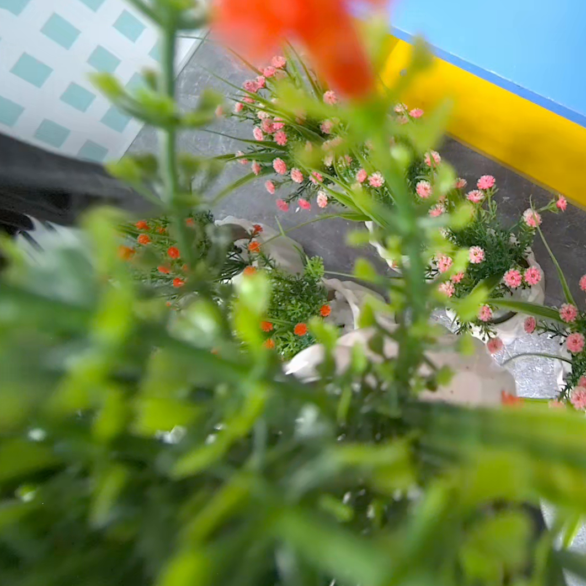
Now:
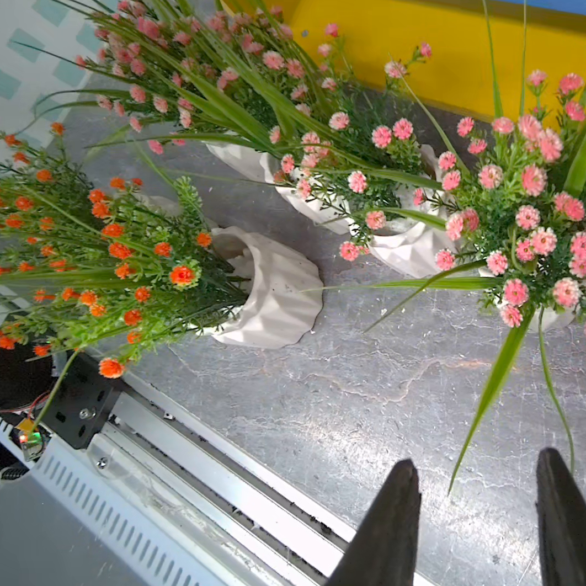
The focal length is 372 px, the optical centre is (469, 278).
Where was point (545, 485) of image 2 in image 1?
on the gripper
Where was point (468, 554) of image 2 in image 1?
out of view
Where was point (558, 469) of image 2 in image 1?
on the gripper
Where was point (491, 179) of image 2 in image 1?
out of view
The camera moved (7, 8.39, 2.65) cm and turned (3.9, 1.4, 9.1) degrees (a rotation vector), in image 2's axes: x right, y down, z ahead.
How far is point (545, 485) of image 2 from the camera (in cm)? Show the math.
Same point in image 1: it moves with the camera, so can't triangulate
Depth: about 8.5 cm
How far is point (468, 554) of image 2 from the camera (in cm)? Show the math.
Same point in image 1: out of view, so can't triangulate
Depth: about 28.4 cm
